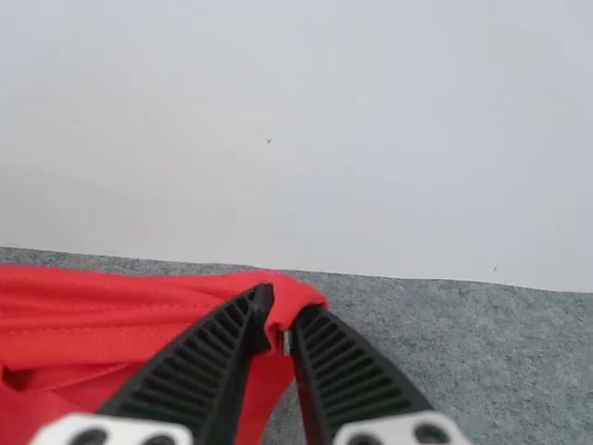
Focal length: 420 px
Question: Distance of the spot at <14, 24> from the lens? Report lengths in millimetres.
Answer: 219 mm

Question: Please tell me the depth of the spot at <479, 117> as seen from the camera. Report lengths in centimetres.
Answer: 29.3 cm

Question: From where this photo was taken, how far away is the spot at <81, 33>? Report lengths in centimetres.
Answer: 22.7 cm

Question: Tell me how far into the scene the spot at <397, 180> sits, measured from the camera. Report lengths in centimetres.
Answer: 32.5 cm

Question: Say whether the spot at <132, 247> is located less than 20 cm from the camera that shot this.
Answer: no

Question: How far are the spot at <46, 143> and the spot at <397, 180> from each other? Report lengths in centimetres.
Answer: 24.5 cm

